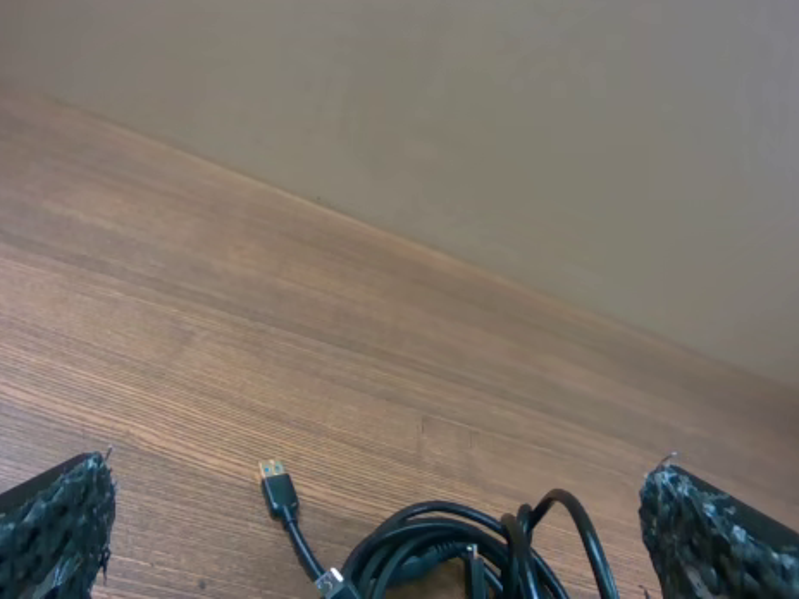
The USB plug at [278, 487] doesn't move. Which way, right or left, does the coil at [481, 548] need to travel in the image to reach it?
Answer:
left
Would the gripper's fingertips stop short of the coil at [481, 548] on a forward move of 5 cm? True or false?
Answer:
True
As seen in this image, should the gripper go down or up to get clear of the coil at [481, 548]?
Answer:
up
